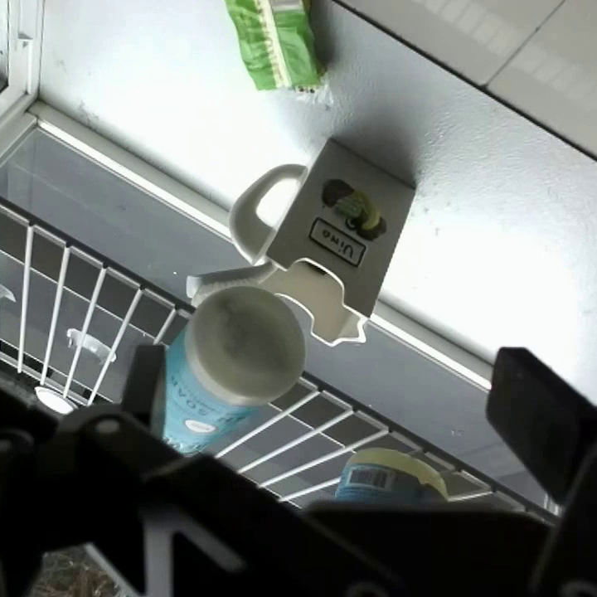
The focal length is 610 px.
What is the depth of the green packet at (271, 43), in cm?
61.0
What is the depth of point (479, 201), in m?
0.633
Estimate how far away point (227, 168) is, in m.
0.754
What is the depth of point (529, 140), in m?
0.561
